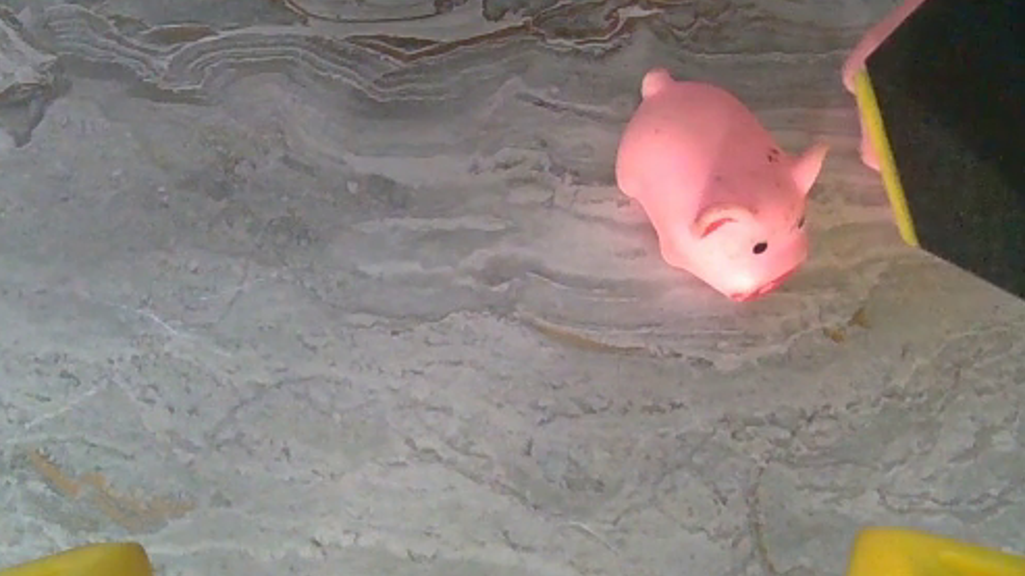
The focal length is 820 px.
Where would the pink pig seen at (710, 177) land, bottom or top, once the image is given a quarter-turn clockwise?
bottom

Which side edge of the image, right or left, would the pink pig reach if pushed sideways along the longest route out?
left

